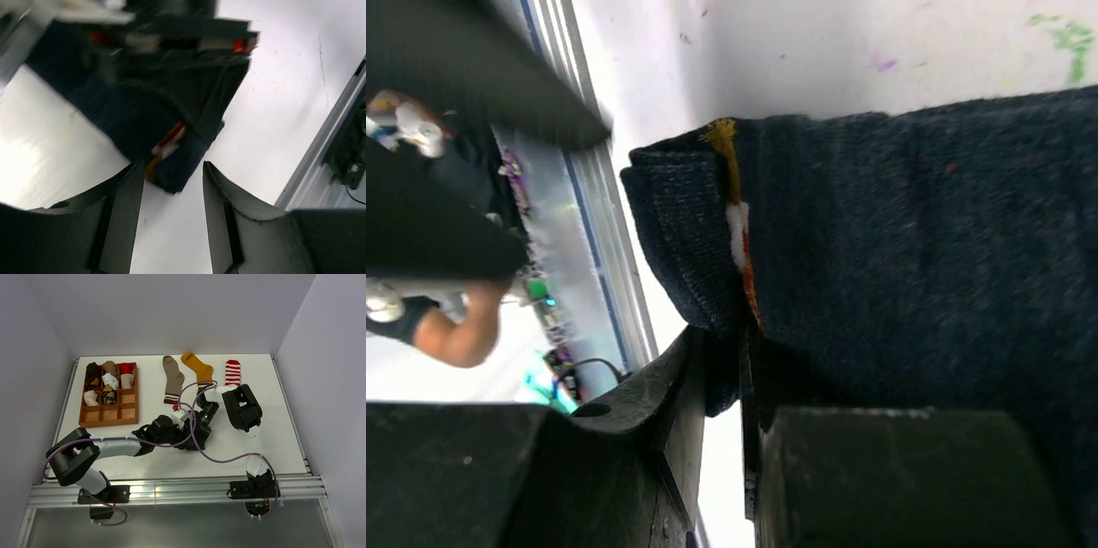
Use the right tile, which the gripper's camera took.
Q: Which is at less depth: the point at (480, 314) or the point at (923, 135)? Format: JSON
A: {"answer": "point at (923, 135)"}
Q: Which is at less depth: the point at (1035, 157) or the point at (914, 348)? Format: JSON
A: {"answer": "point at (1035, 157)"}
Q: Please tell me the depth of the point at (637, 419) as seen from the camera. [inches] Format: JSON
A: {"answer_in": 2.7}
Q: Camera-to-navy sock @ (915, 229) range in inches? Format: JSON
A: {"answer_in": 3.0}
